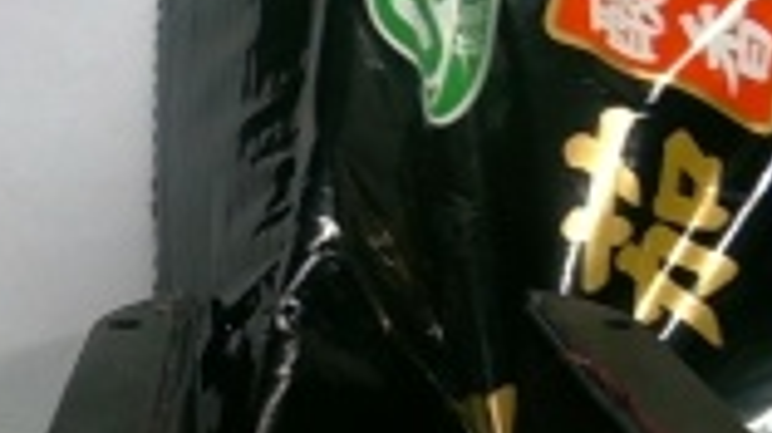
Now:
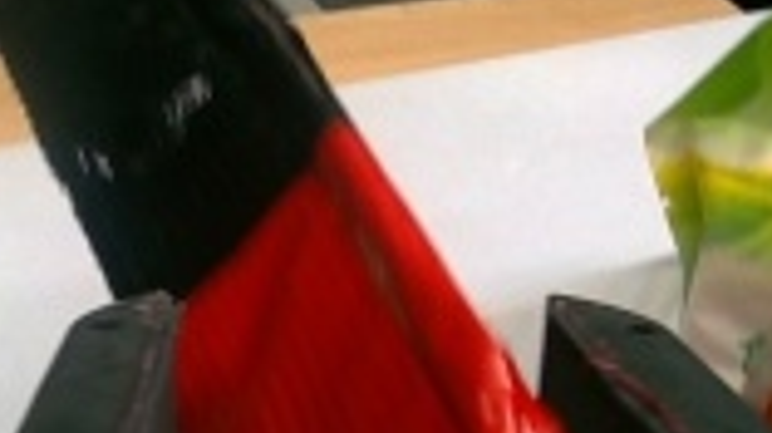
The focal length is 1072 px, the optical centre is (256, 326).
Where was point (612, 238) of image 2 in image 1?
out of view
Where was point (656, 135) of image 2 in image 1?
out of view
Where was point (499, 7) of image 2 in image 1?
out of view
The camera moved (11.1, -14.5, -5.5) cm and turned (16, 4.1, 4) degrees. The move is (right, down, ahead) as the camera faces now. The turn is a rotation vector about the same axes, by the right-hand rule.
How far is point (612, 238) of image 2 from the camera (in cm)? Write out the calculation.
Same point in image 1: out of view, so can't triangulate
Depth ≈ 44.2 cm
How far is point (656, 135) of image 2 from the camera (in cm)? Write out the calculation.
Same point in image 1: out of view, so can't triangulate
Depth ≈ 27.3 cm
